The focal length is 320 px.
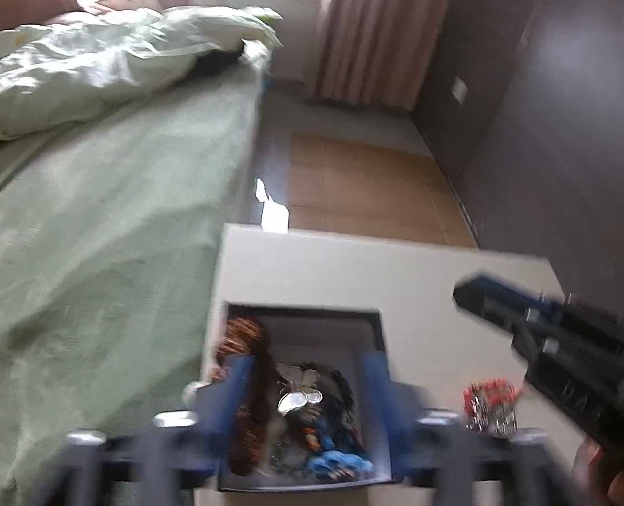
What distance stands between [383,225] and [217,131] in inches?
27.87

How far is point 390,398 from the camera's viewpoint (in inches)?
3.29

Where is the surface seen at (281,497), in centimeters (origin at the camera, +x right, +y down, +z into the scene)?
(-2.0, 16.4, 16.7)

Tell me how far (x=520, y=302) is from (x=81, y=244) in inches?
14.51

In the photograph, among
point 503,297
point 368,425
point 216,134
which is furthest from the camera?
point 216,134

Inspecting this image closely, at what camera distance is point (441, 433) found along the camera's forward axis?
6.4 centimetres

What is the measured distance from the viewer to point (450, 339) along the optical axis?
0.273 meters

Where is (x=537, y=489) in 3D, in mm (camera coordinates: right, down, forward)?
(49, 49, 39)

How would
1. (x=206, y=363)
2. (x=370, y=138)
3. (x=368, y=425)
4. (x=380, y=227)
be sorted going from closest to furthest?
(x=368, y=425) < (x=206, y=363) < (x=380, y=227) < (x=370, y=138)

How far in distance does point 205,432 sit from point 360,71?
165.0cm

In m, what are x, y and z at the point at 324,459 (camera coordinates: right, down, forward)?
(0.008, 0.127, 0.166)

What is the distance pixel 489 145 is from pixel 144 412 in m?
1.242

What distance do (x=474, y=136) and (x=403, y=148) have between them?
39.3cm

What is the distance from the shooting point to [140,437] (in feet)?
0.194

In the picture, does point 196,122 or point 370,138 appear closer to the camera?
point 196,122

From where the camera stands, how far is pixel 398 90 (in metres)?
1.501

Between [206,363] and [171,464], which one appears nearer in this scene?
[171,464]

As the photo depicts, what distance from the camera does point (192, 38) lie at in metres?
0.534

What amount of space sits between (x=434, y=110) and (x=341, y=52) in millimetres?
544

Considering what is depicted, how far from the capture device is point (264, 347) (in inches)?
8.44

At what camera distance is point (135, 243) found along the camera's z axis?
10.85 inches

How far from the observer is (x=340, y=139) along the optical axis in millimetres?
1359

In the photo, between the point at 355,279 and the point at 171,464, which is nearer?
the point at 171,464
